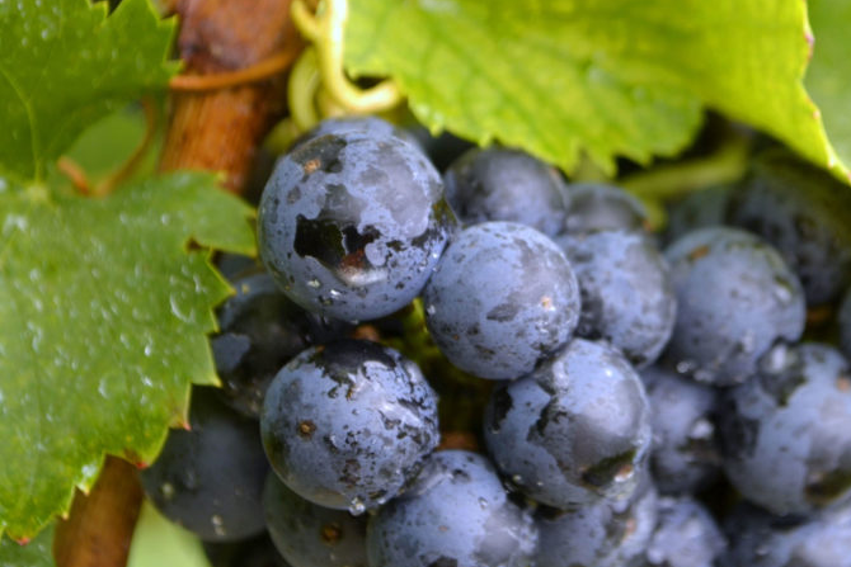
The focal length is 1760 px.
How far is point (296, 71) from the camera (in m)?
0.159
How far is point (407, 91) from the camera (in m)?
0.160
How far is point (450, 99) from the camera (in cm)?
16.2
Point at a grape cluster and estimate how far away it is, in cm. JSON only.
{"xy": [586, 398], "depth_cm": 14.0}
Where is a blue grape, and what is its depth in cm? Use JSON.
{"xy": [353, 223], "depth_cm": 13.4}
